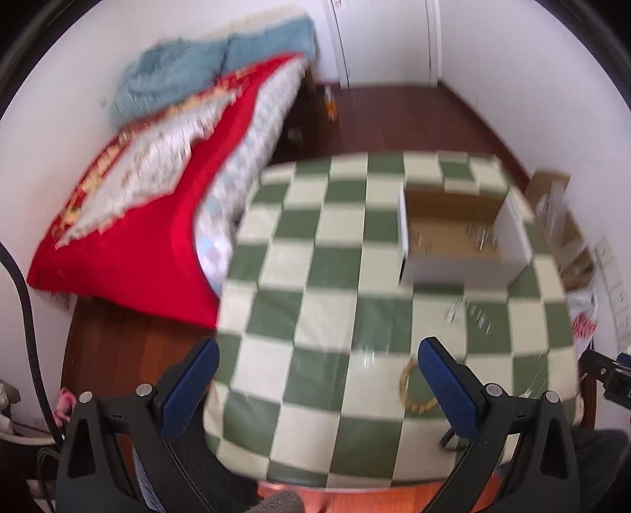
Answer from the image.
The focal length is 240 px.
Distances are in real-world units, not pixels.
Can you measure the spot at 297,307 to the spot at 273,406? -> Approx. 14.1cm
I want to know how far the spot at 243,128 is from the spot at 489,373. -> Approx. 81.3cm
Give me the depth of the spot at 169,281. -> Approx. 47.2cm
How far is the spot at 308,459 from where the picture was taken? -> Approx. 22.8cm
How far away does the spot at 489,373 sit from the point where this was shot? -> Approx. 23.2cm
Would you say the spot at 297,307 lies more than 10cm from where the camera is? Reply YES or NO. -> YES
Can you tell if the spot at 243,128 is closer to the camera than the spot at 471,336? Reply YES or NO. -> NO
